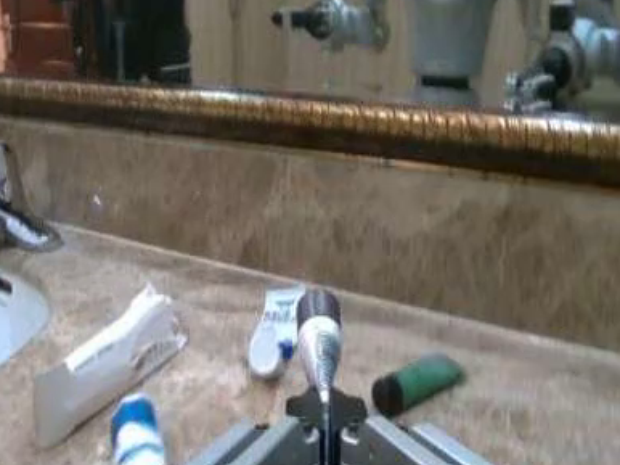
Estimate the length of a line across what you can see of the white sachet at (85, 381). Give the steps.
Real size ≈ 15.9 cm
Opposite edges: (34, 423), (173, 309)
Size in pixels = √((173 - 34)² + (423 - 309)²) = 180 px
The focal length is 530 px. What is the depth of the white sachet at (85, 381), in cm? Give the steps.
Depth = focal length × real size / size in pixels = 530 × 15.9 / 180 = 46.8 cm
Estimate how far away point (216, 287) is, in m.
0.67
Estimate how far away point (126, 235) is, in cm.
78.6
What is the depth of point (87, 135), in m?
0.78
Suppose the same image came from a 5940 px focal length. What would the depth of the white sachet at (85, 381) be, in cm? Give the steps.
Depth = focal length × real size / size in pixels = 5940 × 15.9 / 180 = 524.7 cm
